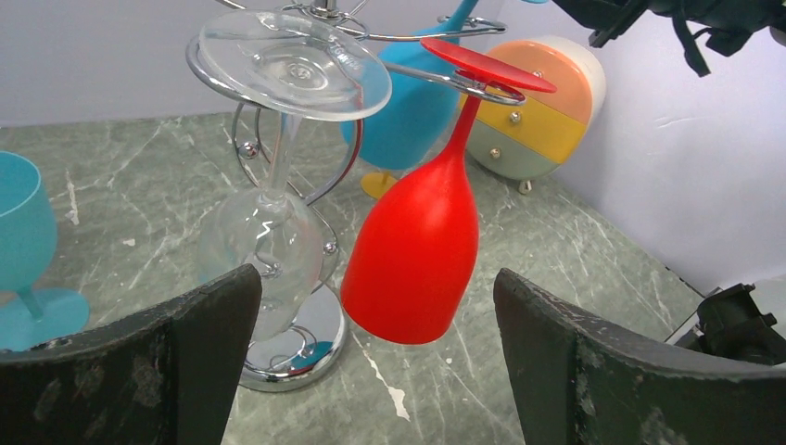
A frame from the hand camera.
Would you say the stem at x=25, y=294 is less than 300mm from the gripper's fingertips? Answer in JSON. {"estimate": false}
